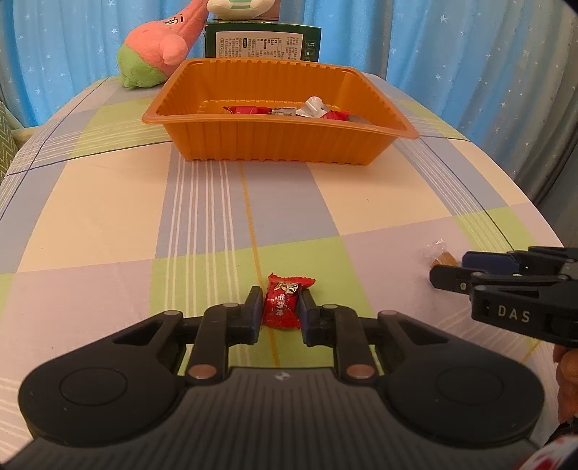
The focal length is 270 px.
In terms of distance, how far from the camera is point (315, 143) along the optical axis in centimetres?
25.8

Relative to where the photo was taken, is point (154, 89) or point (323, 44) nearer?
point (154, 89)

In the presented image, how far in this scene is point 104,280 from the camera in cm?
16.5

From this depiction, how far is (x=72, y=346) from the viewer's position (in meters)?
0.126

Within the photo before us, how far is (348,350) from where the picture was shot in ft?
0.229

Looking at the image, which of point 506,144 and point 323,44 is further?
point 506,144

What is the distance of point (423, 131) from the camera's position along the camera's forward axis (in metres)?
0.399

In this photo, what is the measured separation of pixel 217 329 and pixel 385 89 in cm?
65.3

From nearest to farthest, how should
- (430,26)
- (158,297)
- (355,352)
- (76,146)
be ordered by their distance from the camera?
(355,352) → (158,297) → (76,146) → (430,26)

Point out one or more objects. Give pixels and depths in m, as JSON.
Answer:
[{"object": "red wrapped candy", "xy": [284, 306], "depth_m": 0.150}, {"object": "green box", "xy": [261, 39], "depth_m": 0.373}, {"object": "orange tray", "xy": [282, 144], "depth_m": 0.256}]

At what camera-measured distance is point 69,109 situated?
0.365 metres

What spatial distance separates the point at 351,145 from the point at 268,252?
0.143 metres

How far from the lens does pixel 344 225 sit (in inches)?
8.94

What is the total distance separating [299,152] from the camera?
0.883 feet

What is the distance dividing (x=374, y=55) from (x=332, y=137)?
0.610 m

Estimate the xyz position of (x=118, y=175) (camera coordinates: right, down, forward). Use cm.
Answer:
(-17.3, -5.6, 24.4)

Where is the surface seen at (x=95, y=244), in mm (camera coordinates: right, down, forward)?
(-154, 13, 184)

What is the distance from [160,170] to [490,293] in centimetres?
29.6
